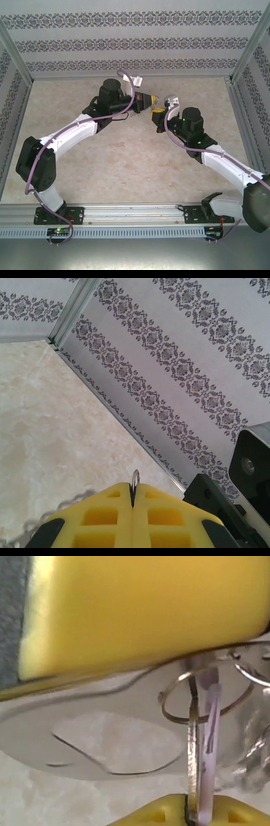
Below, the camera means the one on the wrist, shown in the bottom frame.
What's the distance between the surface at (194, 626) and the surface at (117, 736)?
43.9cm

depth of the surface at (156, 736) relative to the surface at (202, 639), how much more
40.8cm

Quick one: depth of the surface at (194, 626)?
5.9cm

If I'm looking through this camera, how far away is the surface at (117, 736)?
49.3cm

